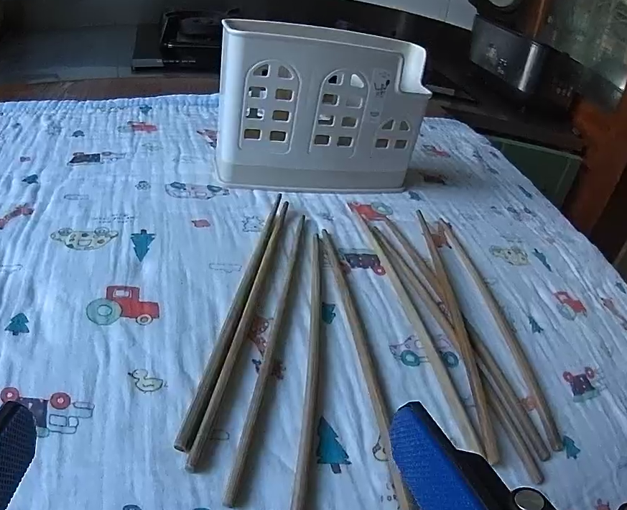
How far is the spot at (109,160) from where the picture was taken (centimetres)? 39.7 cm
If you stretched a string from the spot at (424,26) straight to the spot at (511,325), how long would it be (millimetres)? 1205 mm
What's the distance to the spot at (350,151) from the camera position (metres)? 0.401 m
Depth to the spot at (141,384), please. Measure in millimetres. 219 mm
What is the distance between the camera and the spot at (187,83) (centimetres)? 61.8 cm
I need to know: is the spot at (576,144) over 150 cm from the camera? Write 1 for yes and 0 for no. 0
